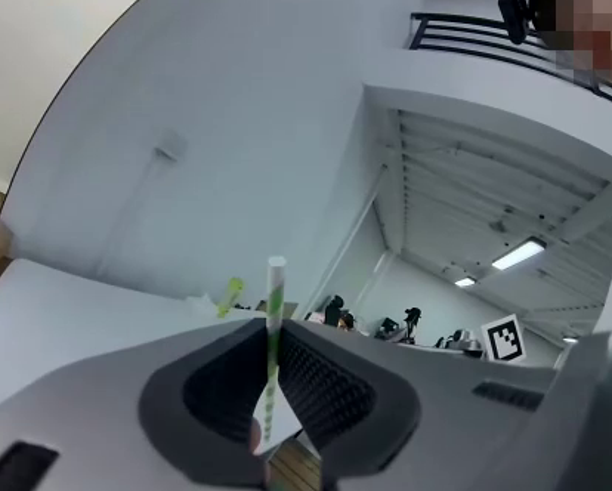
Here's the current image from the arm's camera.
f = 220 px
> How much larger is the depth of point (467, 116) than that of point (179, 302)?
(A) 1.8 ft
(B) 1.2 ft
(B)
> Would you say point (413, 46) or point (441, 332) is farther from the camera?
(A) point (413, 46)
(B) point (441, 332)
(B)
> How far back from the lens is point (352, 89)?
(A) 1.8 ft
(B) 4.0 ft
(B)
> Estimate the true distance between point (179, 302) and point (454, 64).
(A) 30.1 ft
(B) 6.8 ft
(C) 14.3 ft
(B)
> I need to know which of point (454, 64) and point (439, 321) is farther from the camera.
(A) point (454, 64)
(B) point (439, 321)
(B)
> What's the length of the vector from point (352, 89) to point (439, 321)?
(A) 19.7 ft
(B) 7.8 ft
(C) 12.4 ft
(A)
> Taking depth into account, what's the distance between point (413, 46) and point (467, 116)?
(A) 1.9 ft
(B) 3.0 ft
(B)
